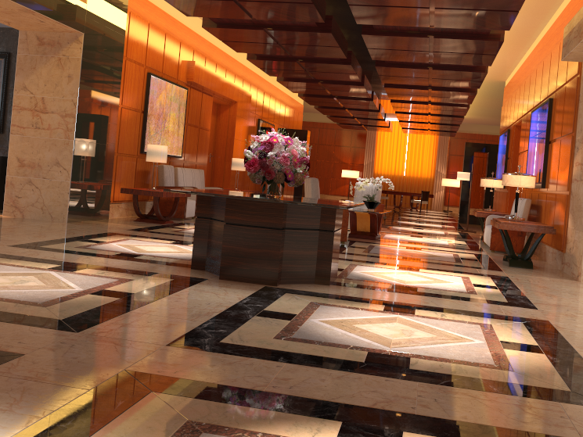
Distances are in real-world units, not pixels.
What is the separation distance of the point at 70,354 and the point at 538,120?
1053 centimetres

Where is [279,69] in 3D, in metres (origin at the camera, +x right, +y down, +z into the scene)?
(-0.26, -3.28, 15.12)

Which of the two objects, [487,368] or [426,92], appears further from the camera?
[426,92]

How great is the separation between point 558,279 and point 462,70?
19.8 feet

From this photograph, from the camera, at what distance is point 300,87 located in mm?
17850

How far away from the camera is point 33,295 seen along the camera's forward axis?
466 cm

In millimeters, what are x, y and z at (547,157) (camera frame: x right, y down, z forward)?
(4101, -981, 11093)

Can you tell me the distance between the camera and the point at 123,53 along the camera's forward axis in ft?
36.4

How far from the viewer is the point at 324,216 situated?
20.6ft

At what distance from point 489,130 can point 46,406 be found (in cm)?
3162

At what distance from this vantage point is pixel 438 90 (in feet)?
53.2

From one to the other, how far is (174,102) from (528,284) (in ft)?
27.0

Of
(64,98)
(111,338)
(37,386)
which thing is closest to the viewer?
(37,386)

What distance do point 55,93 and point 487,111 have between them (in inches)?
799

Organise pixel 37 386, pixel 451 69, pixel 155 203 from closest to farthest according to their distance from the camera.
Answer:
1. pixel 37 386
2. pixel 155 203
3. pixel 451 69

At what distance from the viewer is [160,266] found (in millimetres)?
6500

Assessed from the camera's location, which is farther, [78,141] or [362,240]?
[362,240]

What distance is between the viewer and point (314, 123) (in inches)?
1329

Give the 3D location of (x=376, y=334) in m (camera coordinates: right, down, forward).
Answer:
(0.54, 0.73, 4.43)

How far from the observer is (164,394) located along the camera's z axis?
2.92 metres

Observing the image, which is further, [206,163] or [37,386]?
[206,163]

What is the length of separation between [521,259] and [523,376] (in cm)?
612

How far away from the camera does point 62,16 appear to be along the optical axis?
30.2 ft
